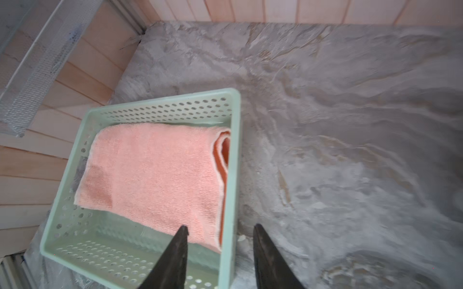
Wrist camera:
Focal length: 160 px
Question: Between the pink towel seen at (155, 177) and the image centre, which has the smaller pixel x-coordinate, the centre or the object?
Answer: the object

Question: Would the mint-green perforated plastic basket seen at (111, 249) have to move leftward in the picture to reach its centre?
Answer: no

